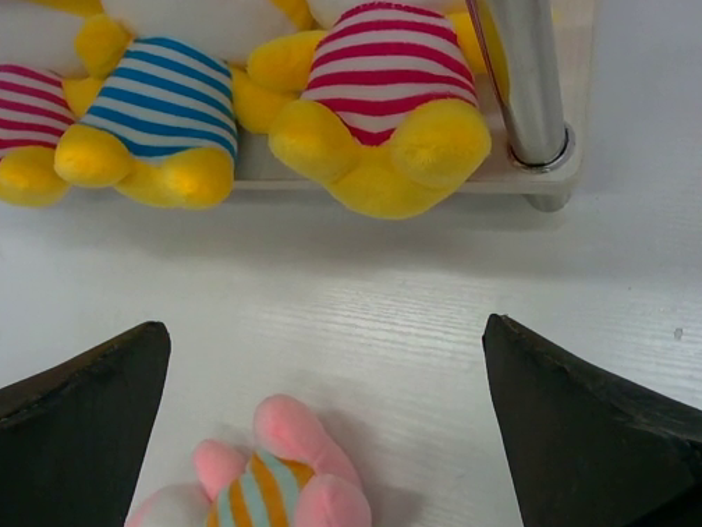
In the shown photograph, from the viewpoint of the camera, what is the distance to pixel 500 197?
0.336 metres

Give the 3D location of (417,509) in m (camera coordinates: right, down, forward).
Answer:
(0.037, 0.139, 0.311)

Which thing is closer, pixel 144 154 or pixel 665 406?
pixel 665 406

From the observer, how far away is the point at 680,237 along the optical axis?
0.291m

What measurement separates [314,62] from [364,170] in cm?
6.3

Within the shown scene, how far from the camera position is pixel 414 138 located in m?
0.211

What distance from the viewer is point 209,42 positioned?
0.297 m

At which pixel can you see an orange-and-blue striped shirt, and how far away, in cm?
(266, 513), 27.3 cm

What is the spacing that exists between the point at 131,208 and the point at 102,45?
7.60 inches

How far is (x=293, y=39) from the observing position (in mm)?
273

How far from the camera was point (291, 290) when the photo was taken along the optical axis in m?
0.379

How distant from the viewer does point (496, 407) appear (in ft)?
0.459

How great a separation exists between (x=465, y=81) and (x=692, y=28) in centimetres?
17.2

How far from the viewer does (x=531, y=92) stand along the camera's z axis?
20.5 centimetres

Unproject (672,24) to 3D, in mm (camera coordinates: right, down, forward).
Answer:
(187, -139, 318)

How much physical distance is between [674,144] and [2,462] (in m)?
0.334

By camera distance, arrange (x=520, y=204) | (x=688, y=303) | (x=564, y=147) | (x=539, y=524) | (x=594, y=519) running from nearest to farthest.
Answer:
(x=594, y=519) → (x=539, y=524) → (x=564, y=147) → (x=688, y=303) → (x=520, y=204)

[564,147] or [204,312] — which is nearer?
[564,147]
